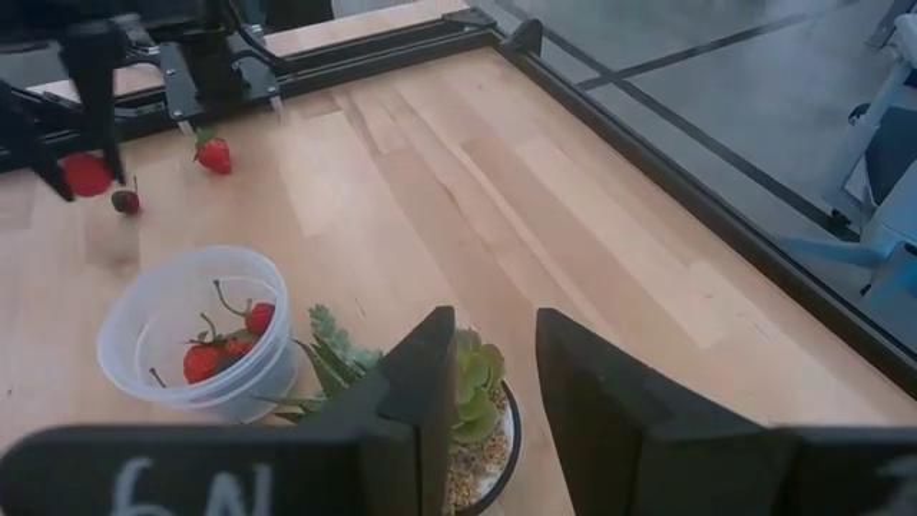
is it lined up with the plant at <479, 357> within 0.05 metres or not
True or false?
false
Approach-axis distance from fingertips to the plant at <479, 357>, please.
0.128 metres
